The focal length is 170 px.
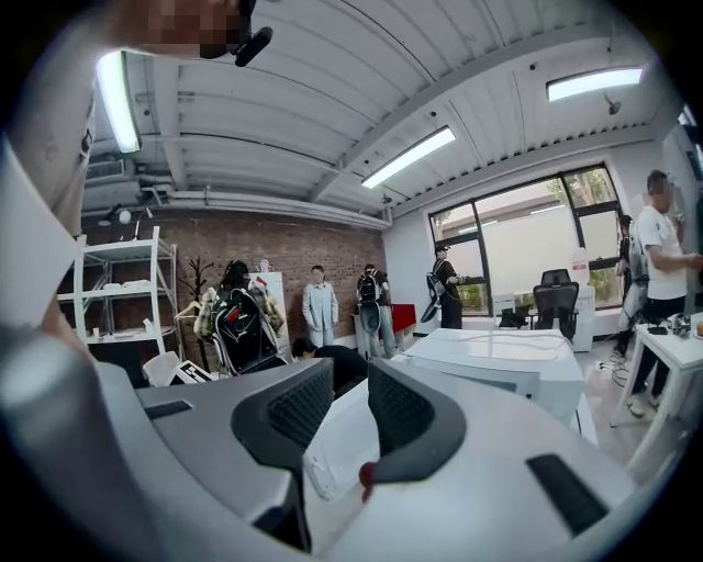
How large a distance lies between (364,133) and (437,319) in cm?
344.6

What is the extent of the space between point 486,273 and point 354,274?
2564 millimetres

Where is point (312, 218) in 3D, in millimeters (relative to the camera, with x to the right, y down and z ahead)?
(-727, -1094, 2943)

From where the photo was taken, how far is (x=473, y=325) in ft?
8.528

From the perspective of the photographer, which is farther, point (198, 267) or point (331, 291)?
point (331, 291)

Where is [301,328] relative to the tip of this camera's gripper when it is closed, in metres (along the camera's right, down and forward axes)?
(-0.805, 0.776, 2.458)

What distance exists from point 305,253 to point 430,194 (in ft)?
8.805

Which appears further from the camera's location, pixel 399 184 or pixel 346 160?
pixel 399 184

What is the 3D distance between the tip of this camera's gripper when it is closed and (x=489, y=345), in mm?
515

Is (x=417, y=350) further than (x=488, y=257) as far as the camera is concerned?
No

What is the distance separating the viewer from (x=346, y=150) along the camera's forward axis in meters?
1.830

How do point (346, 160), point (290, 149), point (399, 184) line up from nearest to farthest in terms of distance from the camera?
point (290, 149), point (346, 160), point (399, 184)

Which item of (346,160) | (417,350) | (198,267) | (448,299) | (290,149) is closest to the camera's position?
(417,350)

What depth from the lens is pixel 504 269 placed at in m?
2.350

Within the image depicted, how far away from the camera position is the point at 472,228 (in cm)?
272.5

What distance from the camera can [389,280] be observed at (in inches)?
159.62

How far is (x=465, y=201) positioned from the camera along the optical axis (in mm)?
2754

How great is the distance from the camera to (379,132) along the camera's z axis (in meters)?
1.422

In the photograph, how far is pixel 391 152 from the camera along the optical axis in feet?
6.199

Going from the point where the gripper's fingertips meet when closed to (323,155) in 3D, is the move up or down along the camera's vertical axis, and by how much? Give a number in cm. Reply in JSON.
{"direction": "up", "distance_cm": 165.4}

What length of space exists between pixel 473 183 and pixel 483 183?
0.214 metres

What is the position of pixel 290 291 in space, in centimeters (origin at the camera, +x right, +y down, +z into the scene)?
(-97.3, 21.9, 254.5)

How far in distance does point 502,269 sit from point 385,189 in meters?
2.628

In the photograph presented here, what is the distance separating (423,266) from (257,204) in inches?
128.97

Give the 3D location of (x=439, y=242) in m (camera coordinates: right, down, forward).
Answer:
(1.894, -0.767, 3.275)

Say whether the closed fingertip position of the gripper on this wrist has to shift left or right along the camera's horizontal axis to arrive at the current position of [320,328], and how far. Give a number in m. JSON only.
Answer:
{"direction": "left", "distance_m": 0.429}

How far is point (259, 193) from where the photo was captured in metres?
2.419
